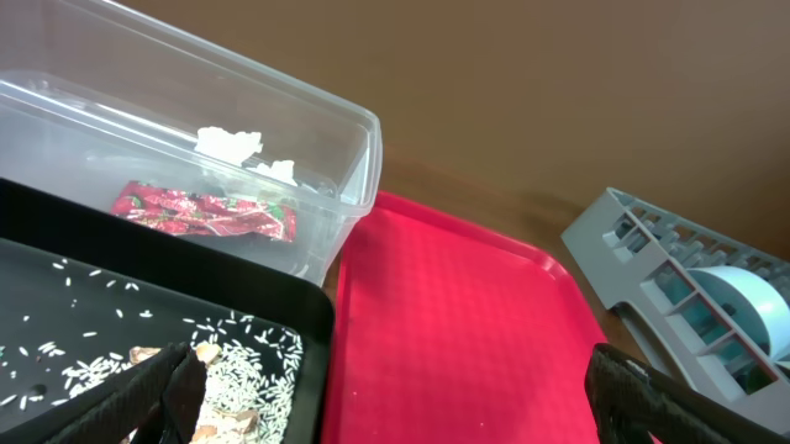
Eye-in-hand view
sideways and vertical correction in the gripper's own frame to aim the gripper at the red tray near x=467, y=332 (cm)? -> right: 6.6 / down: 17.8
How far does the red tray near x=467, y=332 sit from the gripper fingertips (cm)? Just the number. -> 28.5
